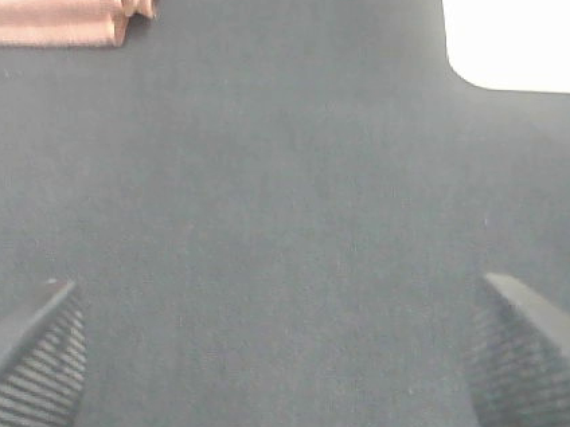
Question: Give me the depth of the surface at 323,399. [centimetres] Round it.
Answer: 35

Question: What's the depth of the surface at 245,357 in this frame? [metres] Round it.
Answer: 0.36

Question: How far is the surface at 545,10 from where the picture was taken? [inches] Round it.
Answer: 19

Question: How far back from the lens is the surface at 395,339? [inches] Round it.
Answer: 14

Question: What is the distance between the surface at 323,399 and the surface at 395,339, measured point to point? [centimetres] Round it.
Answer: 5

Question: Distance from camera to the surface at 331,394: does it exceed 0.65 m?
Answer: nope

